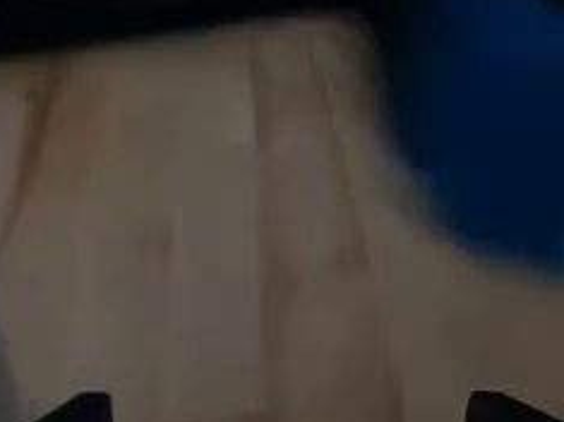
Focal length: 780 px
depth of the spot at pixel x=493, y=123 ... 113 millimeters
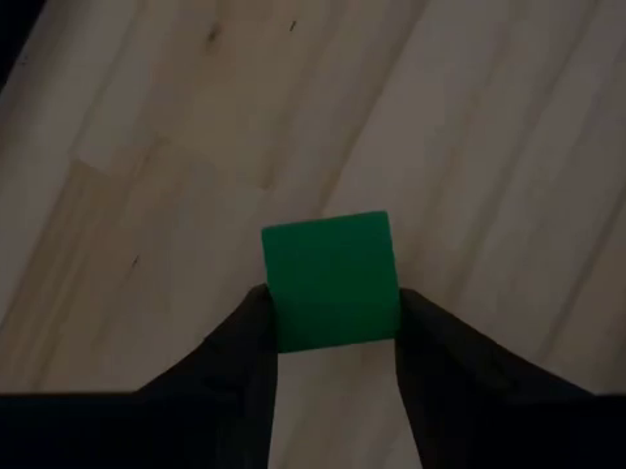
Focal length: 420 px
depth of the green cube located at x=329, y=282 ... 100 millimeters
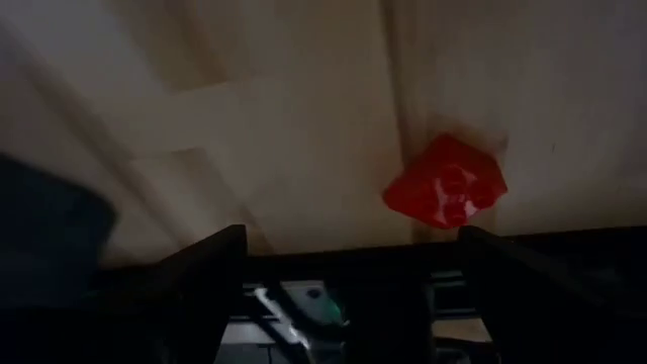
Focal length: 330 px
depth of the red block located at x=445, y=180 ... 137 millimeters
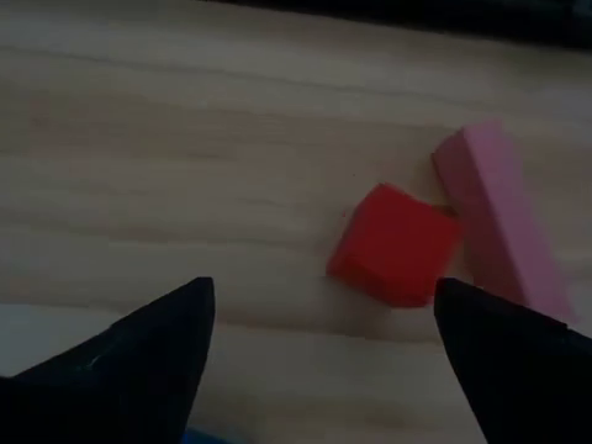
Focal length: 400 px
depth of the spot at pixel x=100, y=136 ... 159 millimeters
